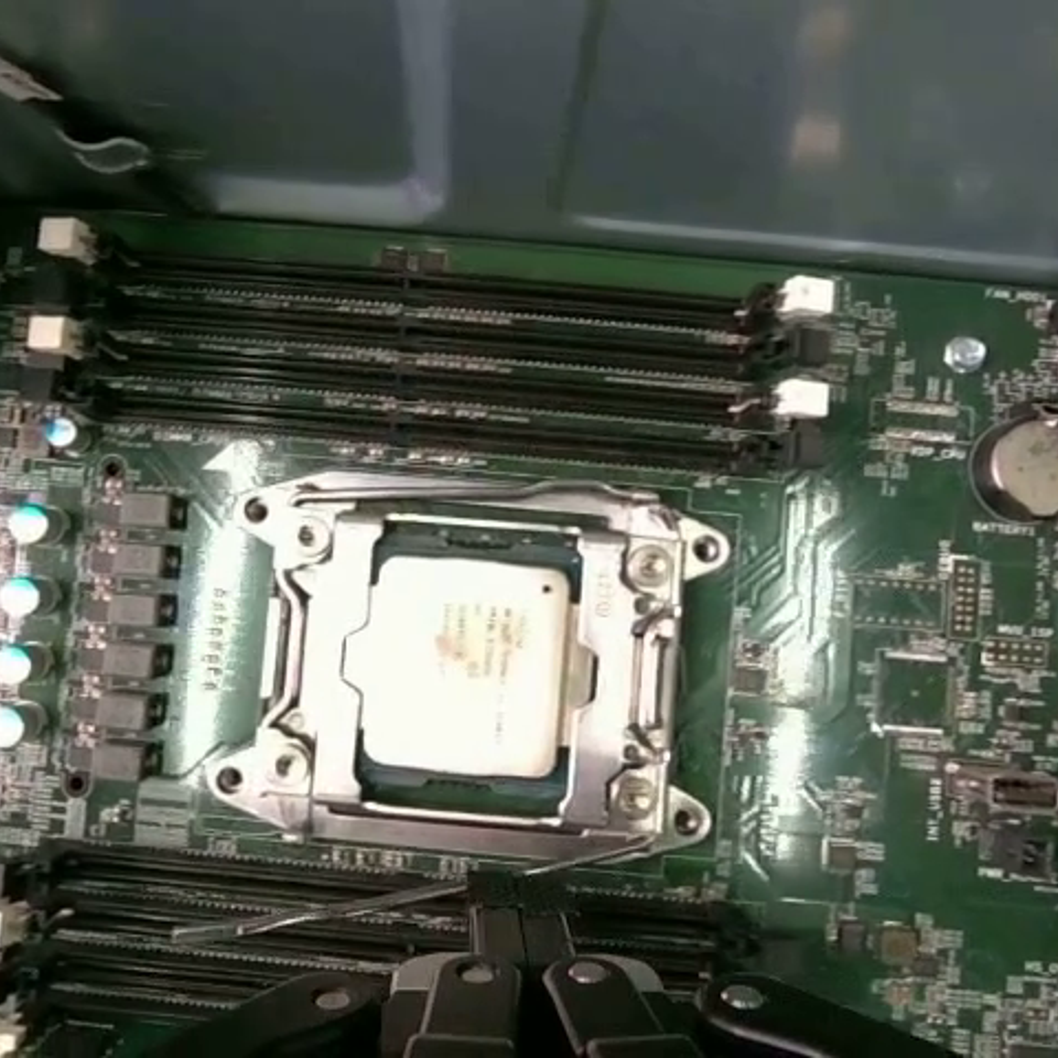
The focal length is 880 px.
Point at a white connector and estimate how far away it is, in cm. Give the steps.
Location: (67, 236)
Endpoints: (41, 231), (96, 244)
Apparent span = √((96 - 41)² + (244 - 231)²) = 57 px
Actual span ≈ 1.0 cm
Depth = focal length · actual span / apparent span = 880 · 1.0 / 57 = 15.4 cm
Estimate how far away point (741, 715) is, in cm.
18.0
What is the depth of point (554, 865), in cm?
17.6
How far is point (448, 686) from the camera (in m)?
0.17
